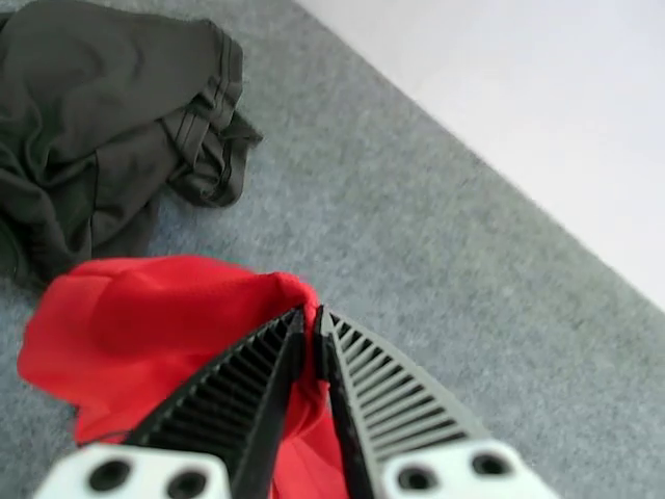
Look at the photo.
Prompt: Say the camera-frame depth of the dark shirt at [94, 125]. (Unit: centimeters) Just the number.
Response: 28.6

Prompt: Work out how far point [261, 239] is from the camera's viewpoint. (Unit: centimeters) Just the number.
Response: 34.0

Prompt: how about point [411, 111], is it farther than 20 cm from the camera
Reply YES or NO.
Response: YES

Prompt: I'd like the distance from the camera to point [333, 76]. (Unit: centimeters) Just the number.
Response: 43.6

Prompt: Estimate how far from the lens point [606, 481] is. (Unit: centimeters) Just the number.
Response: 36.3

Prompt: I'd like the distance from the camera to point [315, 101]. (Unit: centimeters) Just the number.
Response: 41.5

